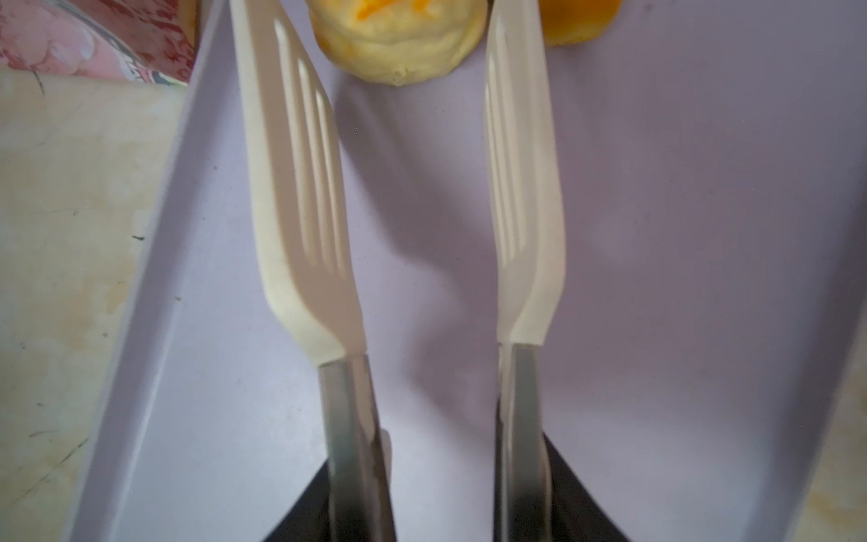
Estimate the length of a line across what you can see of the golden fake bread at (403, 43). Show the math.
Actual size ≈ 5.2 cm
Edge pixels: (317, 43), (477, 43)
Apparent size = 477 - 317 = 160 px
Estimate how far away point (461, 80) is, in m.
0.119
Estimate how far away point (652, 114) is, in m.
0.124
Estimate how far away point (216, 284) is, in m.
0.118
